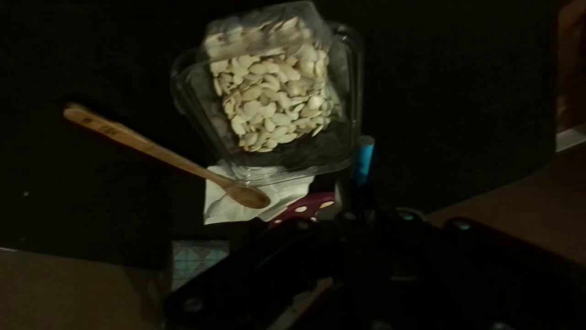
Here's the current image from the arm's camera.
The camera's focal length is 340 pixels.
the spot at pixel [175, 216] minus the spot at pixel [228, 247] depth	-12 centimetres
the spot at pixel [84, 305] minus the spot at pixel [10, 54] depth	36 centimetres
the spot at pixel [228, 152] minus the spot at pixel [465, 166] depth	-20 centimetres
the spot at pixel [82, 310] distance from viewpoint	62 centimetres
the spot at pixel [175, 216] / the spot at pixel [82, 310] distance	28 centimetres
